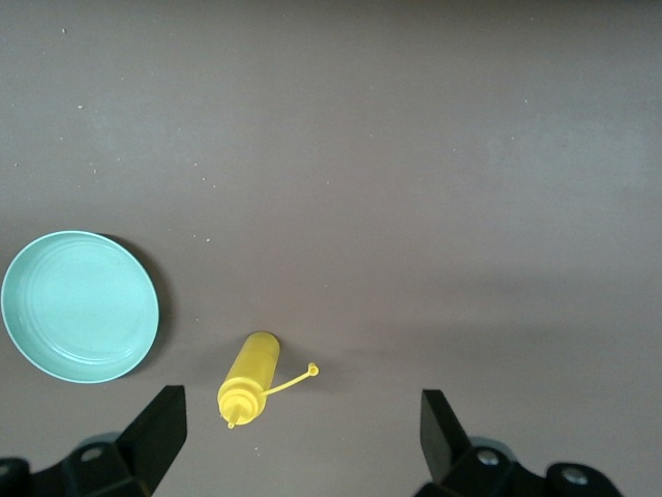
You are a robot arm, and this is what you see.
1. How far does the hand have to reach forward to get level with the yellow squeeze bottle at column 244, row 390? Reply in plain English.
For the fingertips to be even with the yellow squeeze bottle at column 244, row 390, the arm must advance 206mm.
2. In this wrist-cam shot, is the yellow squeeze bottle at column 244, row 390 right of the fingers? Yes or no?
no
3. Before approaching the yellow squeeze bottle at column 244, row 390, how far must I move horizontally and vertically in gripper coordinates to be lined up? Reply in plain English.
Aligning the claw with the yellow squeeze bottle at column 244, row 390 in the gripper's own frame takes 72mm left and 98mm down.
